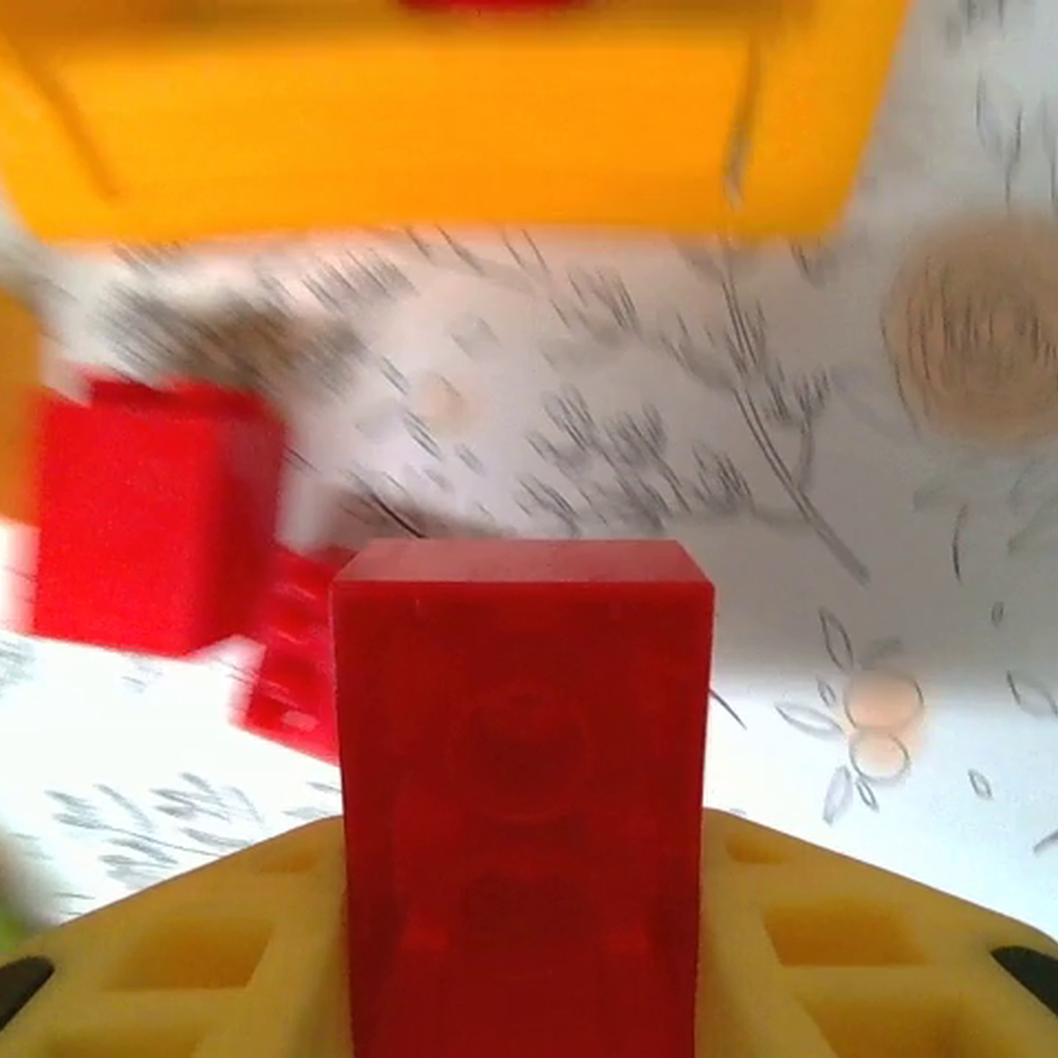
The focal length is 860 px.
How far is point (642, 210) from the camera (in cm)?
11.8
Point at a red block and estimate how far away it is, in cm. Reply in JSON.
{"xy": [527, 677], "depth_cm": 6.8}
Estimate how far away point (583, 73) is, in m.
0.107
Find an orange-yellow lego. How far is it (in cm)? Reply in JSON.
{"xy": [131, 120], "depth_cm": 11.5}
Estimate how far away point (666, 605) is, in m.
0.067
